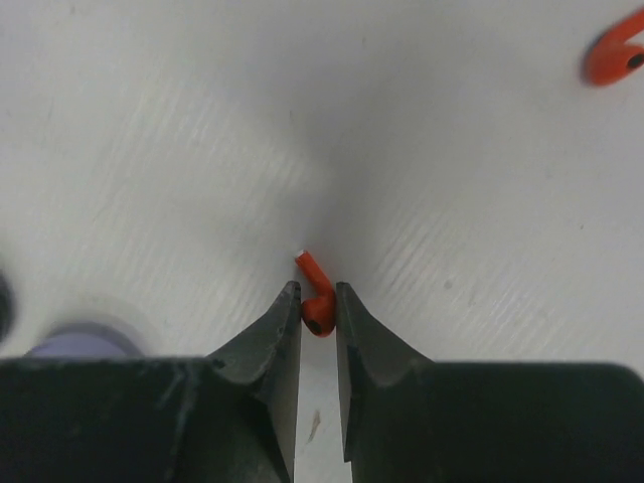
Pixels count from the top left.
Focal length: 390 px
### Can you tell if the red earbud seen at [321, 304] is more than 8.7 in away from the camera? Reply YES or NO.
NO

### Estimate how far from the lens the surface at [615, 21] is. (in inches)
That's 5.2 in.

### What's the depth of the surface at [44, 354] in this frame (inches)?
It's roughly 5.7 in from the lens.

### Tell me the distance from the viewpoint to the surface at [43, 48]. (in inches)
About 5.4 in.

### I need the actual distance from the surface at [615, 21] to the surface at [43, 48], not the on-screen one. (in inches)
~7.8 in

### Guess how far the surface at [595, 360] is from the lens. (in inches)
6.4 in or so.

